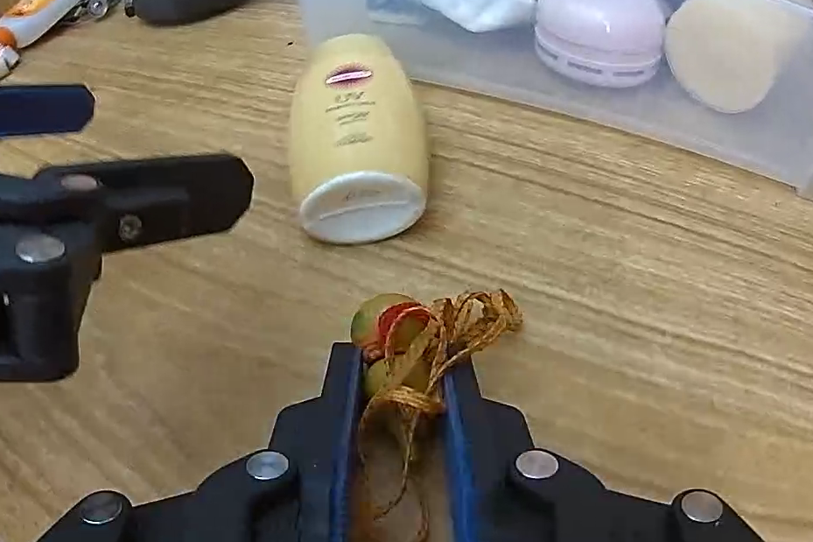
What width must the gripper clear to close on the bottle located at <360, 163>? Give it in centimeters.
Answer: 4
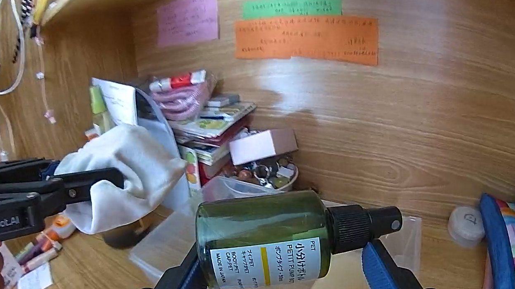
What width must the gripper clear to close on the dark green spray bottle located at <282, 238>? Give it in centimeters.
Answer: 4
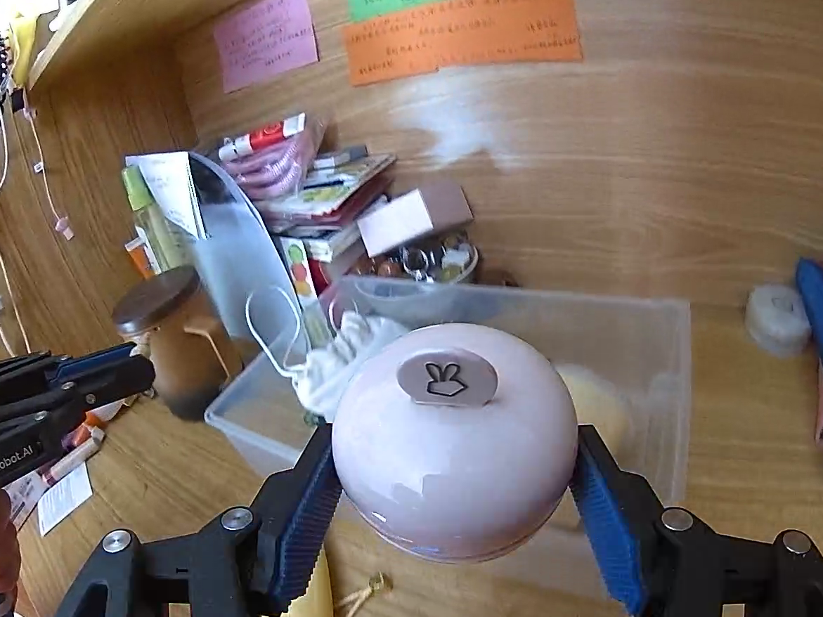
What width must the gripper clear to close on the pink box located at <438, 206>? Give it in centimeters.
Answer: 4
